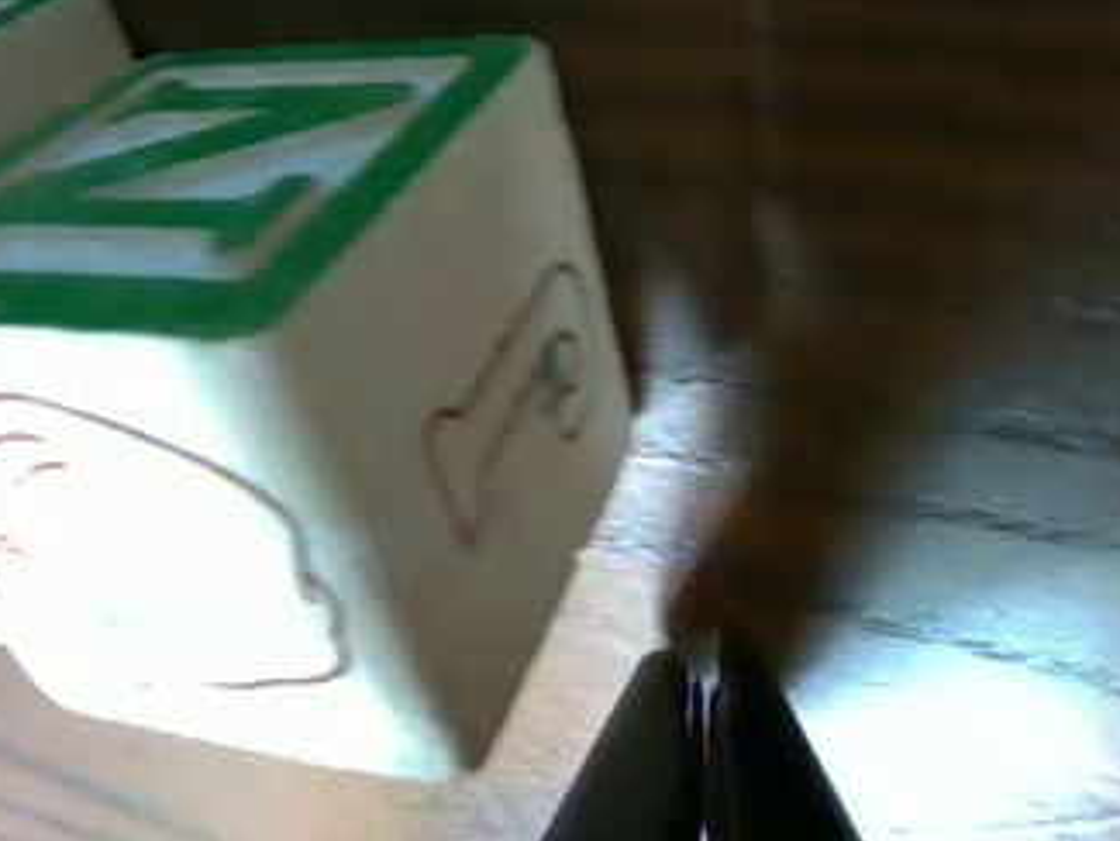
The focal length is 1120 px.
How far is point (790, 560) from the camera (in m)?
0.08
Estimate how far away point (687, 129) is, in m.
0.06
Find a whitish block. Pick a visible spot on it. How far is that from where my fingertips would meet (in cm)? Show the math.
Where the fingertips would meet: at (683, 743), depth ≈ 9.5 cm
Whitish block: at (239, 353), depth ≈ 4.4 cm
Forward = object depth − fingertip depth = 4.4 − 9.5 = -5.1 cm
Right of the fingertips ≈ -1.7 cm
Down from the fingertips ≈ -3.4 cm
Total distance = √(forward² + right² + down²) = √((-5.1)² + (-1.7)² + (-3.4)²) = 6.4 cm
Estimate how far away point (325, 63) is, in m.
0.07
